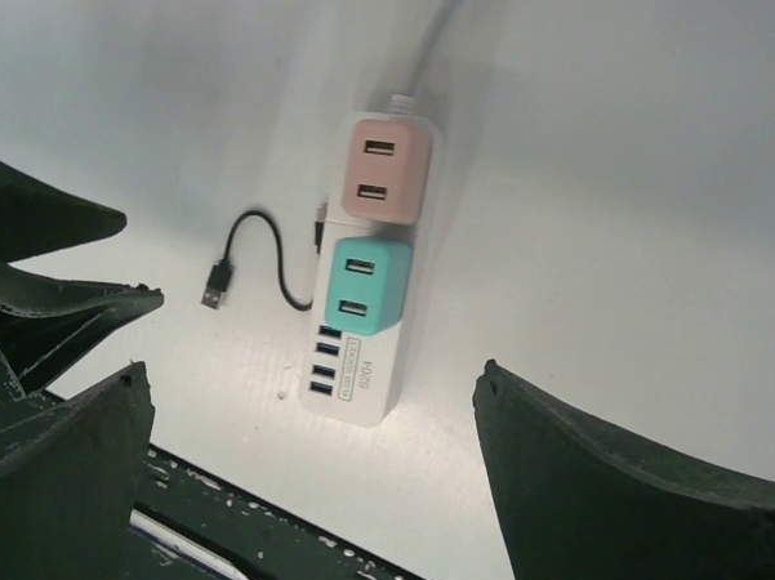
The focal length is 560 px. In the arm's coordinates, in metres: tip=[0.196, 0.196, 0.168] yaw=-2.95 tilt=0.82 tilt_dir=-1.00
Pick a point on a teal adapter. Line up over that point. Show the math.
Teal adapter: at (369, 276)
Going straight down, the gripper lands at: (404, 313)
Offset right in the image ≈ -0.010 m
Offset up in the image ≈ 0.018 m
Image right, in the arm's axes = (cos(yaw), sin(yaw)) = (cos(-2.95), sin(-2.95)) = (-0.982, -0.190)
Image up, in the arm's axes = (-sin(yaw), cos(yaw)) = (0.190, -0.982)
Move = offset right · image right + offset up · image up = -0.010 · (-0.982, -0.190) + 0.018 · (0.190, -0.982) = (0.013, -0.016) m
Goal = tip + move = (0.196, 0.196) + (0.013, -0.016) = (0.209, 0.180) m
Length of the move = √(0.013² + (-0.016)²) = 0.021 m
Lined up already (within 0.02 m)? 0.021 ≥ 0.02, so no
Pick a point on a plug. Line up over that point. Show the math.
Plug: at (392, 142)
Going straight down, the gripper lands at: (404, 313)
Offset right in the image ≈ -0.001 m
Offset up in the image ≈ 0.073 m
Image right, in the arm's axes = (cos(yaw), sin(yaw)) = (cos(-2.95), sin(-2.95)) = (-0.982, -0.190)
Image up, in the arm's axes = (-sin(yaw), cos(yaw)) = (0.190, -0.982)
Move = offset right · image right + offset up · image up = -0.001 · (-0.982, -0.190) + 0.073 · (0.190, -0.982) = (0.015, -0.071) m
Goal = tip + move = (0.196, 0.196) + (0.015, -0.071) = (0.211, 0.125) m
Length of the move = √(0.015² + (-0.071)²) = 0.073 m
Lined up already (within 0.02 m)? 0.073 ≥ 0.02, so no
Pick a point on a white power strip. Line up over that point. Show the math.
White power strip: at (357, 402)
Going straight down, the gripper lands at: (404, 313)
Offset right in the image ≈ -0.027 m
Offset up in the image ≈ -0.052 m
Image right, in the arm's axes = (cos(yaw), sin(yaw)) = (cos(-2.95), sin(-2.95)) = (-0.982, -0.190)
Image up, in the arm's axes = (-sin(yaw), cos(yaw)) = (0.190, -0.982)
Move = offset right · image right + offset up · image up = -0.027 · (-0.982, -0.190) + (-0.052) · (0.190, -0.982) = (0.017, 0.056) m
Goal = tip + move = (0.196, 0.196) + (0.017, 0.056) = (0.213, 0.252) m
Length of the move = √(0.017² + 0.056²) = 0.059 m
Lined up already (within 0.02 m)? 0.059 ≥ 0.02, so no
